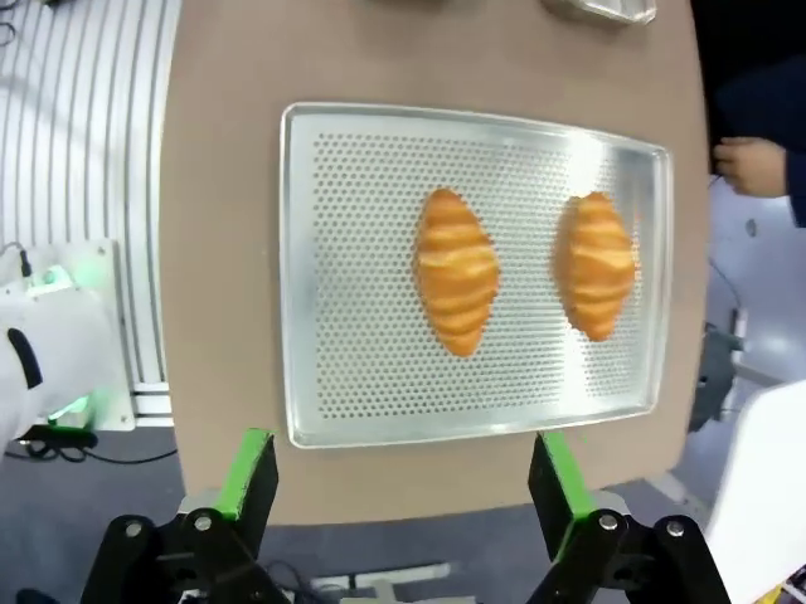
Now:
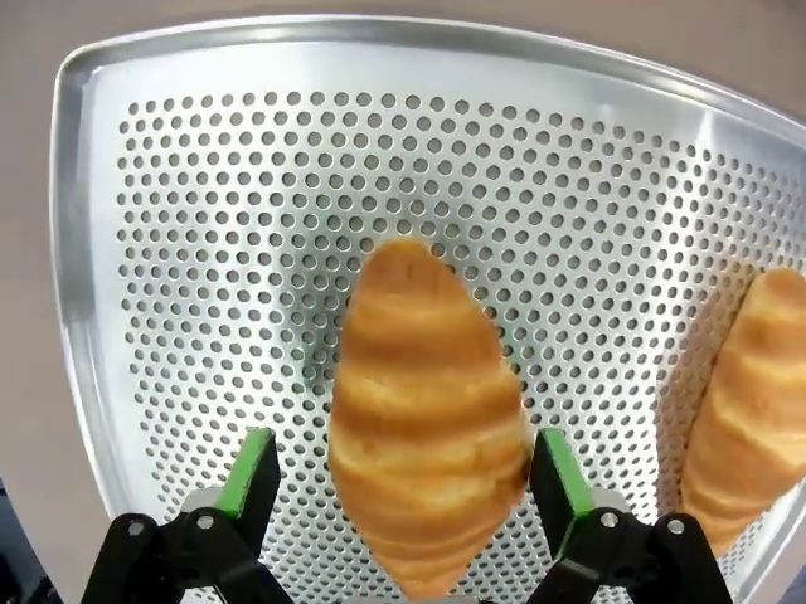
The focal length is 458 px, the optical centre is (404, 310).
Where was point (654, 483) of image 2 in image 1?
[559, 302]
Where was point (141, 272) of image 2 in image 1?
[324, 209]
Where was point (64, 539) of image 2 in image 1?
[218, 407]
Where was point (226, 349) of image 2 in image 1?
[366, 241]
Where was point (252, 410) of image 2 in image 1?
[376, 270]
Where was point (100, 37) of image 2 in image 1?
[295, 100]
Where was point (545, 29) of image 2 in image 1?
[484, 111]
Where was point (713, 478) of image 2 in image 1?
[582, 282]
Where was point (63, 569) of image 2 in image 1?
[202, 445]
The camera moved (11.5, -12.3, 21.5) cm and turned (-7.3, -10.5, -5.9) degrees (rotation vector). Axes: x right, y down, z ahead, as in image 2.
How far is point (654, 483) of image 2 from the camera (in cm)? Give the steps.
In image 1: (559, 302)
Lens distortion: too large to triangulate
Estimated depth ≈ 18.4 cm
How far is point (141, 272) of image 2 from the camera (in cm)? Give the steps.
In image 1: (324, 209)
Lens distortion: too large to triangulate
Estimated depth ≈ 15.8 cm
